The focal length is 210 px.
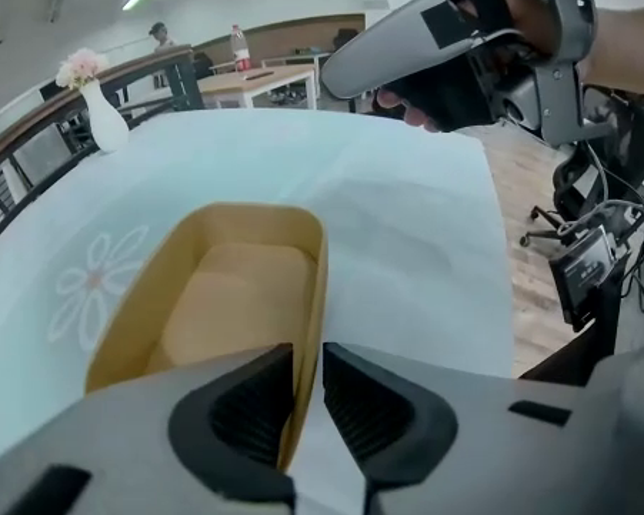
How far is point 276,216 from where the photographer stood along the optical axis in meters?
0.154

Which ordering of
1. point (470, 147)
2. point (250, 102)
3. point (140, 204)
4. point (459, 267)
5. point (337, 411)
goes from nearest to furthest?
point (337, 411), point (459, 267), point (140, 204), point (470, 147), point (250, 102)

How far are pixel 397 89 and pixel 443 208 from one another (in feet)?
0.444

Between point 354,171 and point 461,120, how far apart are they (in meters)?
0.140

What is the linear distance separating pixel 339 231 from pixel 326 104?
362.2 centimetres

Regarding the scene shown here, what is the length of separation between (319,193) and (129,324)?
20.8 cm

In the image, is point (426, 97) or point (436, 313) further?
point (436, 313)

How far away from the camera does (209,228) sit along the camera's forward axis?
15.6 centimetres

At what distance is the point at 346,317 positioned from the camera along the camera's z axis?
14.4 cm

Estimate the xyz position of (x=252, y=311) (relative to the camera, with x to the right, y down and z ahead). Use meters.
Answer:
(-0.048, 0.038, 0.143)

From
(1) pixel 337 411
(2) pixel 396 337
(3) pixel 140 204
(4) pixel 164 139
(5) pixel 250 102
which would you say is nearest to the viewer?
(1) pixel 337 411

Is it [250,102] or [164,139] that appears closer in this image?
[164,139]

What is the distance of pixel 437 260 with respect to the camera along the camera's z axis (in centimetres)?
17.0

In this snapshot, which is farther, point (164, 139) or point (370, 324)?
point (164, 139)

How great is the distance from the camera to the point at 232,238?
0.537ft

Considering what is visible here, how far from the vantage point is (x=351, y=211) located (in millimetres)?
208

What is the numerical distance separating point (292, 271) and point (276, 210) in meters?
0.047

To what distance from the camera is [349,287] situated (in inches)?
6.24

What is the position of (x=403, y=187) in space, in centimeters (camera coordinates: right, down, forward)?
(9.3, -7.8, 23.1)

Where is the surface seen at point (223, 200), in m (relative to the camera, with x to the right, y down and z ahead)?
(-0.113, -0.065, 0.227)

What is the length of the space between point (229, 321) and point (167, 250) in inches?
2.70

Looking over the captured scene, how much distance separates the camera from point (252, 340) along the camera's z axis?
5.31 inches

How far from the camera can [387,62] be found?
83 millimetres
